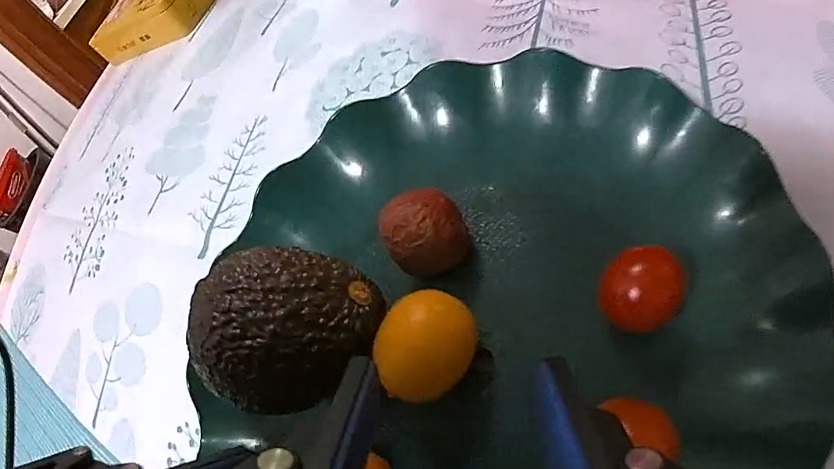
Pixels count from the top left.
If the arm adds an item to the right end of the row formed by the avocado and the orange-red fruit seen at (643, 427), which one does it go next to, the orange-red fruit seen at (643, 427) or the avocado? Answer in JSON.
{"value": "the orange-red fruit"}
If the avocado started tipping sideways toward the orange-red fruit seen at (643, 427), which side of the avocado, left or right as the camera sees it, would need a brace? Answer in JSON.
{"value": "right"}
